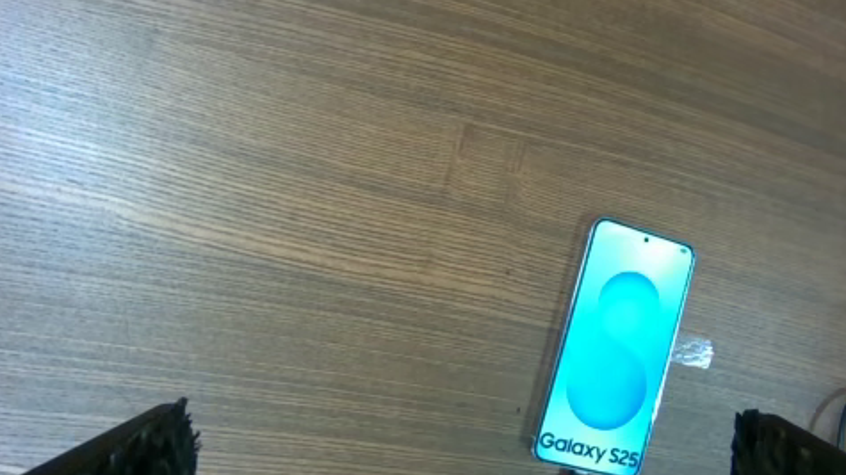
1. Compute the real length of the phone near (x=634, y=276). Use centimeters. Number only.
14.5
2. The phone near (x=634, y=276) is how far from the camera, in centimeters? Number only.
34.5
